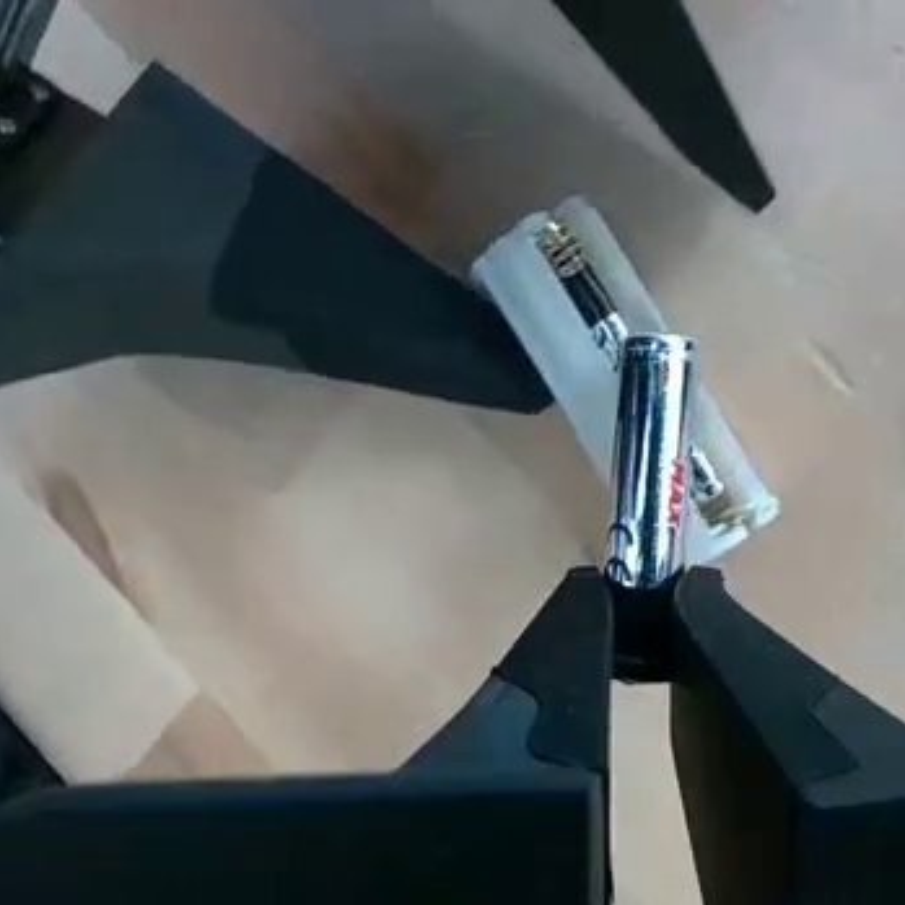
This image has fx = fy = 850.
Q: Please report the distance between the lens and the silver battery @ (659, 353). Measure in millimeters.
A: 105 millimeters.
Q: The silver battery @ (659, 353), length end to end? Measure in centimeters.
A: 3 centimeters.
